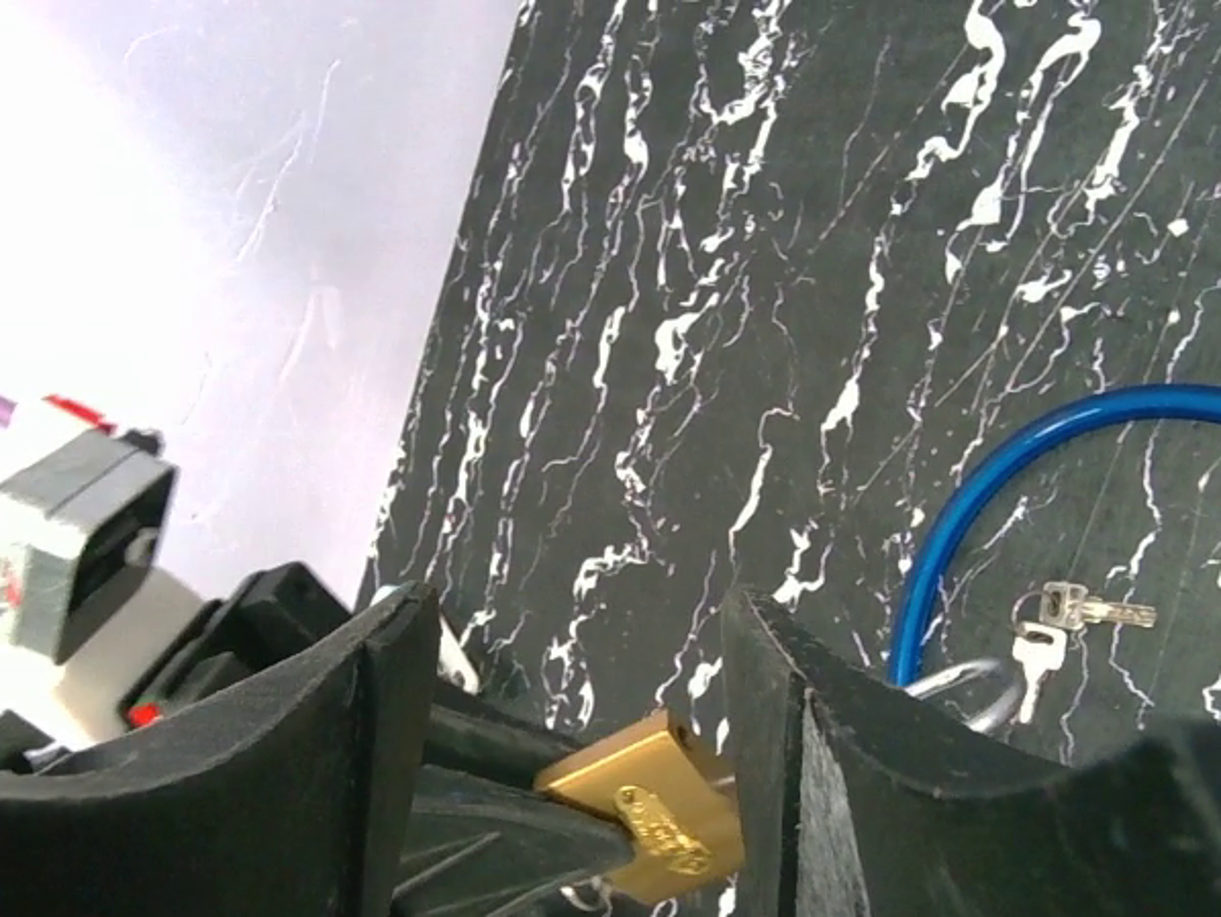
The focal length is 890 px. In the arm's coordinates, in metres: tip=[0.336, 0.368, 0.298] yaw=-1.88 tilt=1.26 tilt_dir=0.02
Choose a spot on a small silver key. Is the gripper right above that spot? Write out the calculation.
Small silver key: pixel (1075, 611)
Spot straight below the gripper: (1103, 665)
Error right in the image ≈ -0.007 m
Error up in the image ≈ 0.022 m
Image right, in the arm's axes = (cos(yaw), sin(yaw)) = (cos(-1.88), sin(-1.88)) = (-0.304, -0.953)
Image up, in the arm's axes = (-sin(yaw), cos(yaw)) = (0.953, -0.304)
Move = error right * image right + error up * image up = -0.007 * (-0.304, -0.953) + 0.022 * (0.953, -0.304) = (0.023, 0.000) m
Target = tip + move = (0.336, 0.368) + (0.023, 0.000) = (0.359, 0.368) m
Distance to move = sqrt(0.023^2 + 0.000^2) = 0.023 m
Lined up (within 0.02 m)? 0.023 >= 0.02, so no
